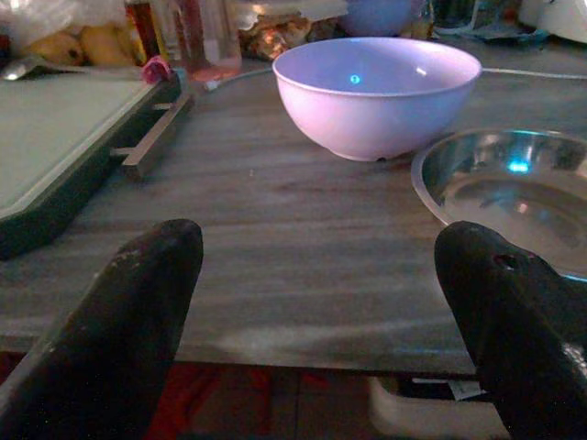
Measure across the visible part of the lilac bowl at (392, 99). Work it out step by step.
Real span ≈ 12.0 cm
Edge pixels: (282, 99), (466, 99)
Span in the image = 466 - 282 = 184 px
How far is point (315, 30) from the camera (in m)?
0.486
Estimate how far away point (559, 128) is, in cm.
31.1
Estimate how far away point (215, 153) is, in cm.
30.6
